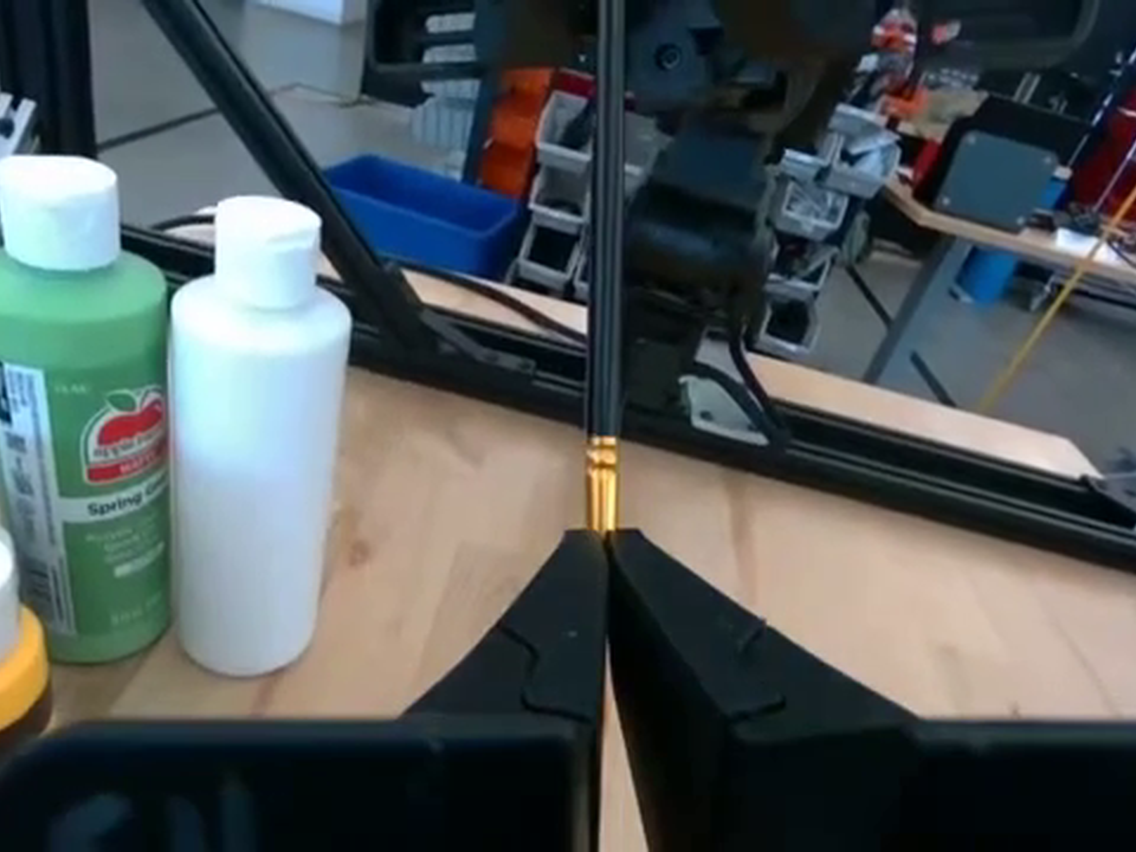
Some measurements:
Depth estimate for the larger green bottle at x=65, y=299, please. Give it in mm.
195 millimetres
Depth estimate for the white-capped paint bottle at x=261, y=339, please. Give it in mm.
205 millimetres
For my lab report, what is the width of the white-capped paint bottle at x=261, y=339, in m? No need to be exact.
0.05 metres
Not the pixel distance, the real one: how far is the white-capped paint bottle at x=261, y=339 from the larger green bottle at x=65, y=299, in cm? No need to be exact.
5 centimetres
